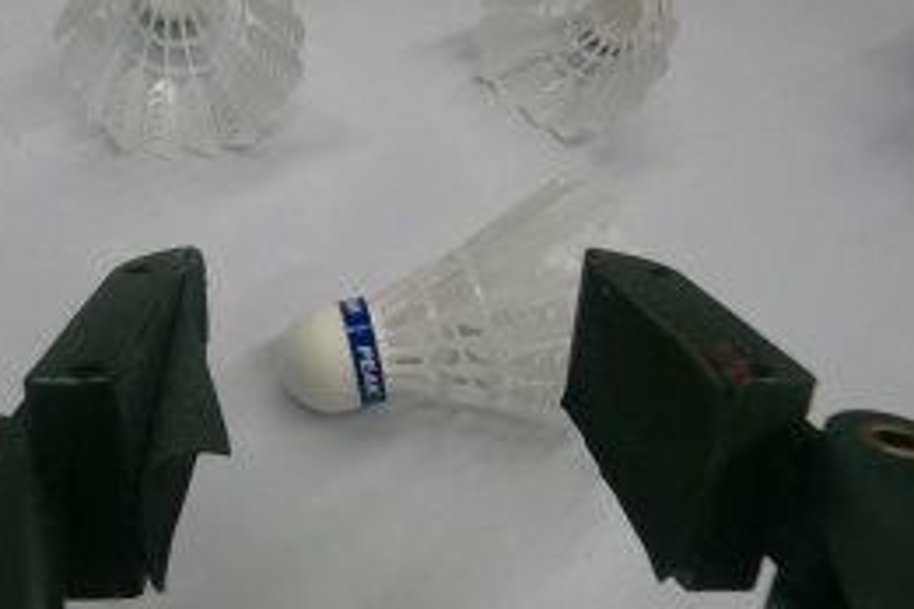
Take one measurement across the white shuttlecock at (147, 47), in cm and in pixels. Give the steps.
Actual size ≈ 6.6 cm
Opposite edges: (64, 47), (299, 47)
Size in the image = 299 − 64 = 235 px
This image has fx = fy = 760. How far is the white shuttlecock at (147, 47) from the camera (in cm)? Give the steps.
Depth = focal length × actual size ÷ size in the image = 760 × 6.6 ÷ 235 = 21.3 cm
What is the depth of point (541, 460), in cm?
19.5
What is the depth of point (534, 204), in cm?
17.1
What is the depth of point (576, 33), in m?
0.251
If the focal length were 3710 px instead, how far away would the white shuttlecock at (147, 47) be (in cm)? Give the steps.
Depth = focal length × actual size ÷ size in the image = 3710 × 6.6 ÷ 235 = 104.2 cm
